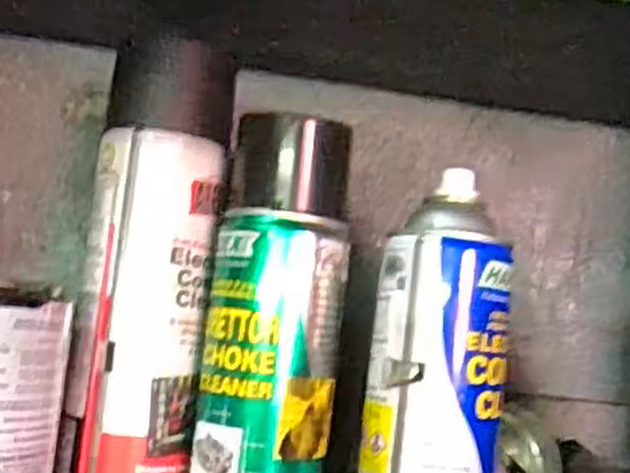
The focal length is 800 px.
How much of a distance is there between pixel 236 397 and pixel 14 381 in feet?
0.321

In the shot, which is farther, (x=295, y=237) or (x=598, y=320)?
(x=598, y=320)

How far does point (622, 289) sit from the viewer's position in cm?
53.3

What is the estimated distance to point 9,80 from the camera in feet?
1.630

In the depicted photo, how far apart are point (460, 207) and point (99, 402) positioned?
0.198 m

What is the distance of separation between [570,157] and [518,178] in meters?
0.041

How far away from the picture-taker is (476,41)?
1.683 feet

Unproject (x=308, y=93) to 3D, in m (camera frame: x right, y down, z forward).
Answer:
(-0.004, -0.091, 0.520)

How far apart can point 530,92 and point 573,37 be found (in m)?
0.043

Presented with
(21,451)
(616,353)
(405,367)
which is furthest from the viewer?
(616,353)

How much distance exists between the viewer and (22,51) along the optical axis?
498mm

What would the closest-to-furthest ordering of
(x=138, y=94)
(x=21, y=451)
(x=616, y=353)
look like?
(x=21, y=451), (x=138, y=94), (x=616, y=353)

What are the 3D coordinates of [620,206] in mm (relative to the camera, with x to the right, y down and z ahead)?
(208, -21, 540)

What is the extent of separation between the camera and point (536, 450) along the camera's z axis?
47.2 cm

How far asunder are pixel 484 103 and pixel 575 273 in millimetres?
129

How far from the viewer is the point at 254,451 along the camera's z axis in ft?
1.213

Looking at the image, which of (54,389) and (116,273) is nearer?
(54,389)

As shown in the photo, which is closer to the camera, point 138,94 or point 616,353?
point 138,94

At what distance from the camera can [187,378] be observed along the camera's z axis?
392 mm

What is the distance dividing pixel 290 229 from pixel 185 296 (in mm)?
63

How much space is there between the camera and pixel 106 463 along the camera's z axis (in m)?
0.378

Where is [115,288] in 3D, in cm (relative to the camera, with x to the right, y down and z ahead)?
(-9.5, 2.5, 38.9)

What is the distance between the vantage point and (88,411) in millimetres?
381
